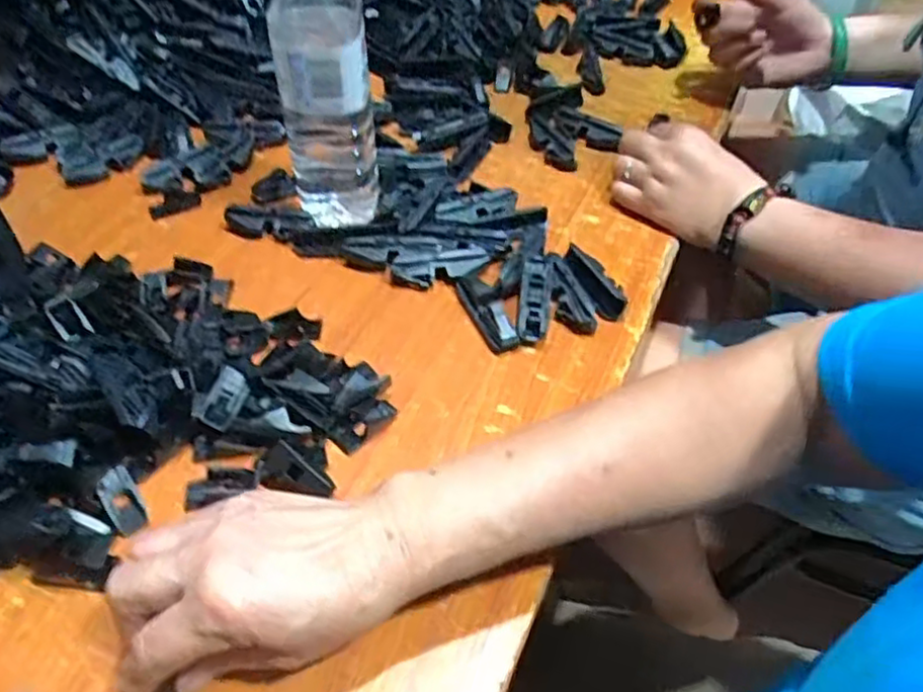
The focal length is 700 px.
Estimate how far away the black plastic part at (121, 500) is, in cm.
39.5
